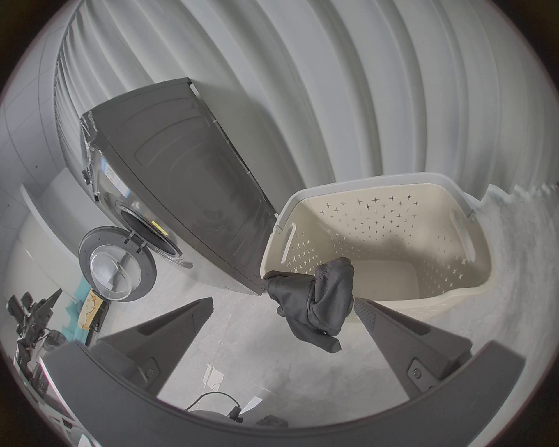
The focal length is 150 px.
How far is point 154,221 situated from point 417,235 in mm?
711

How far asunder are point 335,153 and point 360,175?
0.421ft

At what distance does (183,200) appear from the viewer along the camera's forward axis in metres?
0.364

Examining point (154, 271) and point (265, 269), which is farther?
point (154, 271)

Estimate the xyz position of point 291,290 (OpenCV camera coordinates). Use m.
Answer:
(0.017, 0.103, 0.218)

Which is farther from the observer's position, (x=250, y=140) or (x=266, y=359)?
(x=250, y=140)

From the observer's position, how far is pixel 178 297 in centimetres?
86.2

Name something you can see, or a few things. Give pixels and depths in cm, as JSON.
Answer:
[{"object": "grey washing machine", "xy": [174, 157], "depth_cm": 34.3}, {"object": "dark garment", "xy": [314, 296], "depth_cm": 20.1}, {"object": "laundry basket", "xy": [379, 228], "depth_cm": 37.9}]

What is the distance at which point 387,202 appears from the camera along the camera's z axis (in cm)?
31.4

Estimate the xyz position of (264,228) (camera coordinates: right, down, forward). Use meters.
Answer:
(-0.071, 0.026, 0.678)

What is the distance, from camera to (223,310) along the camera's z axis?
0.652 metres

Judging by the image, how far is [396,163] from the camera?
1.433 feet

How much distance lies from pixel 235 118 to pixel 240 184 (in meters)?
0.257

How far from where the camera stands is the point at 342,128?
434 mm

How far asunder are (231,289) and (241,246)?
28.9 centimetres

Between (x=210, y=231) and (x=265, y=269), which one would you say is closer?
(x=265, y=269)

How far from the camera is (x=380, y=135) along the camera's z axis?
0.404 meters

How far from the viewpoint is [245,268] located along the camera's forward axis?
1.776 feet
